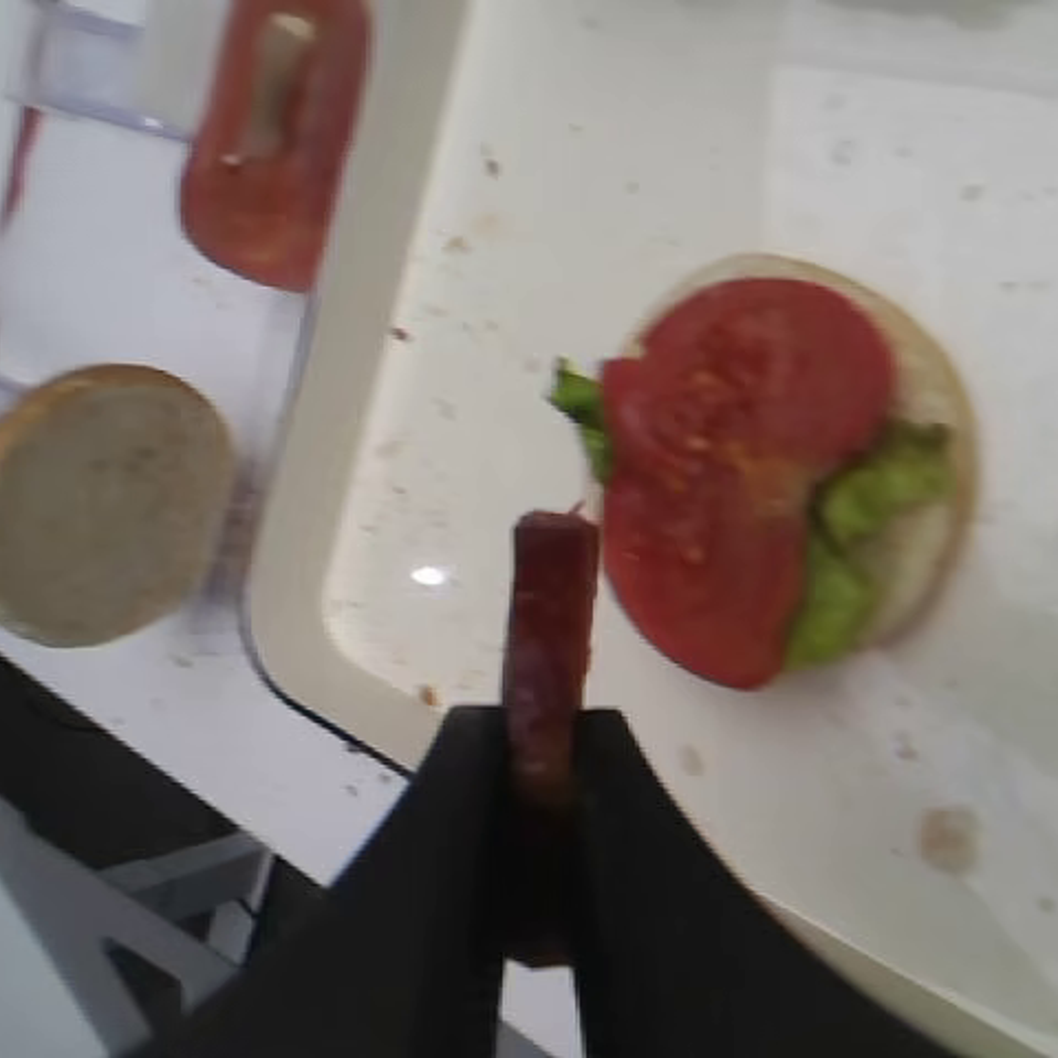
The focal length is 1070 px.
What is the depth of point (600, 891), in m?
0.083
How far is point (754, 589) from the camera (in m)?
0.223
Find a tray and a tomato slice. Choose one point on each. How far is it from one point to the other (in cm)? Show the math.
Tray: pixel (1015, 166), depth: about 22.9 cm
Tomato slice: pixel (761, 384), depth: about 22.7 cm
Offset across the image: about 7.1 cm
Depth offset = 22.9 - 22.7 = 0.2 cm
Straight-line distance = sqrt(offset across the image^2 + depth offset^2) = sqrt(7.1^2 + 0.2^2) = 7.1 cm
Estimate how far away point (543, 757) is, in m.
0.106
